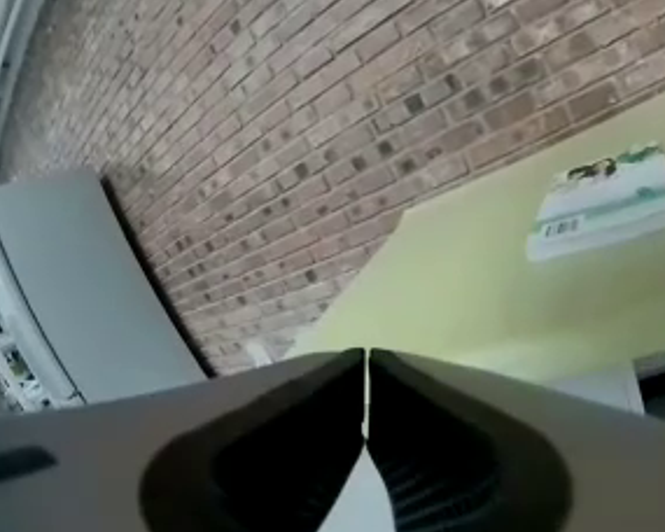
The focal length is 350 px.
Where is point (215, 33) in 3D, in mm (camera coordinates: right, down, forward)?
(-379, -691, 908)

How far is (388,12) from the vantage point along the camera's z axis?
0.667 meters

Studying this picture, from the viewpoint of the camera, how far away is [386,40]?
70.3 cm

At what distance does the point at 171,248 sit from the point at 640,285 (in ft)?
5.126

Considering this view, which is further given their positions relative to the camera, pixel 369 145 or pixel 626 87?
pixel 369 145

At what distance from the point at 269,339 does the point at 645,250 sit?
1315mm

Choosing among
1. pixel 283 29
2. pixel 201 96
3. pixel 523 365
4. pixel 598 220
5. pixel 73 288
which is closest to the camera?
pixel 523 365

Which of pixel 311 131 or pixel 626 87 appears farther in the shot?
pixel 311 131

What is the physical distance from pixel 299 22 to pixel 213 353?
1.452m

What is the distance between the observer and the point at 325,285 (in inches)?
44.68

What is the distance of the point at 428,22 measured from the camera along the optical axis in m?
0.639

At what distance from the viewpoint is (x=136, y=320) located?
1.471 meters

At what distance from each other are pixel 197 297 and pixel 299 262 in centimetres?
63.4

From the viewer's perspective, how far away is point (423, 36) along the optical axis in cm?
66.0

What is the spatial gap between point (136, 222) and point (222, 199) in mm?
634

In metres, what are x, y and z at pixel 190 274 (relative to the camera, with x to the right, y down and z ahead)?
(-0.599, 0.048, 1.475)

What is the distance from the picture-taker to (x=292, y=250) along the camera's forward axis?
113.3 cm

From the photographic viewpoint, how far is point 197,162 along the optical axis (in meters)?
1.170

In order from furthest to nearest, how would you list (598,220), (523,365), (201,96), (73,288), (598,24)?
(73,288) → (201,96) → (598,24) → (598,220) → (523,365)

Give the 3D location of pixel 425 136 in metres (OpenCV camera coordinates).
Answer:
(0.220, -0.301, 0.770)

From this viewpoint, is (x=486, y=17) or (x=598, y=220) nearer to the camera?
(x=598, y=220)

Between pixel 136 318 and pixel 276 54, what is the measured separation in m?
1.236

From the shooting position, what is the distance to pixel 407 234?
2.238 feet
